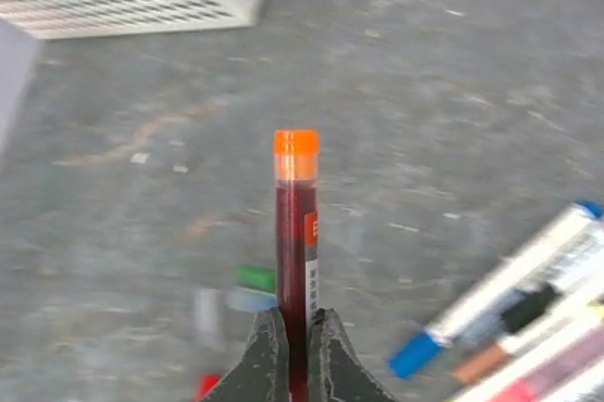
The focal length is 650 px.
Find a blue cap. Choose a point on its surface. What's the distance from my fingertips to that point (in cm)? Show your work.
Where the fingertips would meet: pixel (302, 323), depth ~ 15.0 cm
Blue cap: pixel (421, 349), depth ~ 36.5 cm
Forward = object depth - fingertip depth = 36.5 - 15.0 = 21.5 cm
Right of the fingertips ~ 6.5 cm
Down from the fingertips ~ 3.9 cm
Distance = sqrt(forward**2 + right**2 + down**2) = sqrt(21.5**2 + 6.5**2 + 3.9**2) = 22.8 cm
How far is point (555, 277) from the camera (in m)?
0.345
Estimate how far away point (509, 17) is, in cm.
41.3
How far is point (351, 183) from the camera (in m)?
0.432
